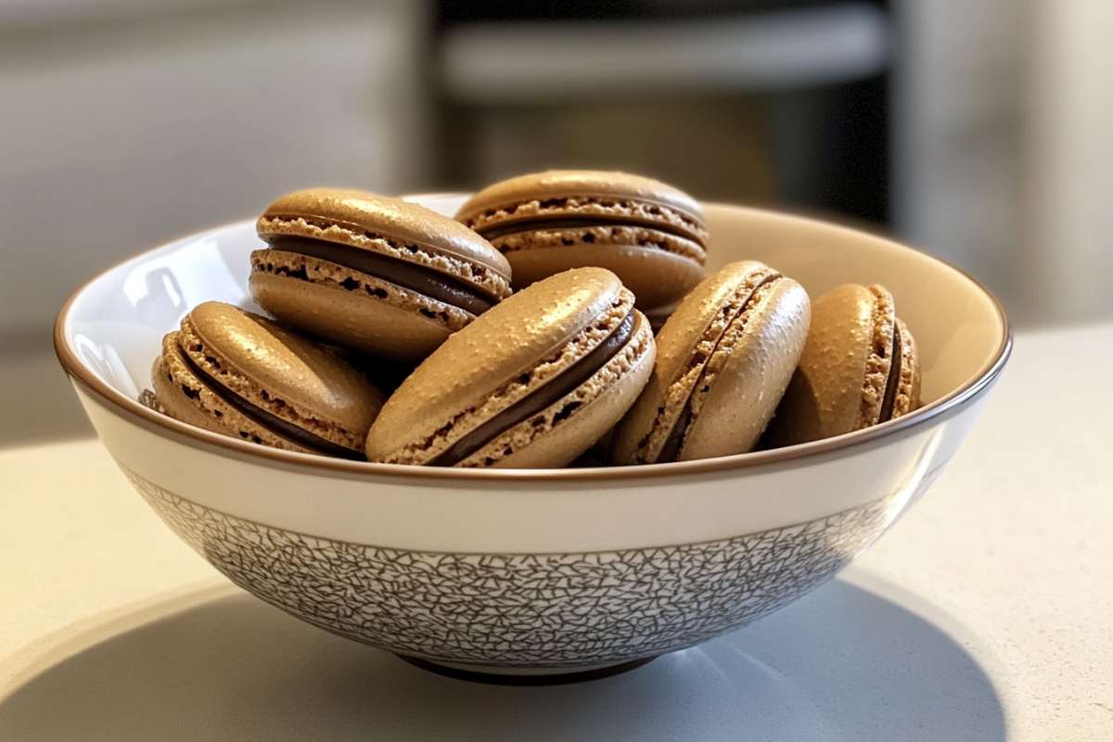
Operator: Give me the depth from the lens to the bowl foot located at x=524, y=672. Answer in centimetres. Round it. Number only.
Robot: 39
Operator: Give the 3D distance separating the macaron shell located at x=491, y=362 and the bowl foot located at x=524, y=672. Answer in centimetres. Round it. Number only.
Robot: 6
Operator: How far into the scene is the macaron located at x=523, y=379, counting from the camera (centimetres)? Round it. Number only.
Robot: 36
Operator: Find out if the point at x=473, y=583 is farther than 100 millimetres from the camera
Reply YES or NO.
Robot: YES
